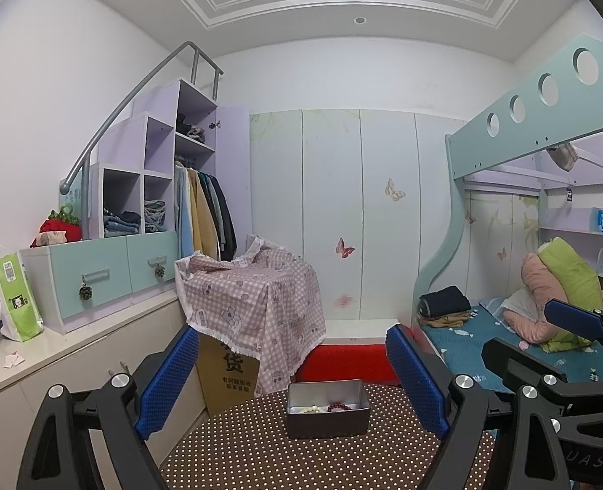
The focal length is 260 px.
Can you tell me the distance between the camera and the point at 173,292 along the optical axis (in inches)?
44.81

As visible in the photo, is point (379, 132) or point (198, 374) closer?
point (198, 374)

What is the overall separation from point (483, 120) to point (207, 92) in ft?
6.468

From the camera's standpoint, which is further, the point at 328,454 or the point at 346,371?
the point at 346,371

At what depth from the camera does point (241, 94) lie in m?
1.754

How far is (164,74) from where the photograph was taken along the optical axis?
1.494 meters

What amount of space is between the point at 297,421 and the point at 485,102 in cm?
236.4

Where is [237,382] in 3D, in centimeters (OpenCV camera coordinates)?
(-31.5, 67.5, 112.9)

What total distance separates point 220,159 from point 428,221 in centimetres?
150.0

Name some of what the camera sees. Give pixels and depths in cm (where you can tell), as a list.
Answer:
- pink checked cloth [254, 300]: 102.4 cm
- red stool [347, 362]: 142.5 cm
- pale bead bracelet [312, 408]
- low cabinet [62, 366]
- grey metal tin [327, 422]: 36.3 cm
- dark red bead bracelet [341, 406]

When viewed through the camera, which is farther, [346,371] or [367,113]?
[367,113]

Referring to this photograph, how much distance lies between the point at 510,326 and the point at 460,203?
892 mm

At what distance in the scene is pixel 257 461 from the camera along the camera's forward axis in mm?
310

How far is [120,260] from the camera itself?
85.9cm

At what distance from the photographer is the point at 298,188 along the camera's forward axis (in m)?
1.745

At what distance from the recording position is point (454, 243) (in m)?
1.583

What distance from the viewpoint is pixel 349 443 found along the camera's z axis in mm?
350

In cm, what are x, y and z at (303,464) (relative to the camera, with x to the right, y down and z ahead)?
(0.6, 34.7, 30.5)
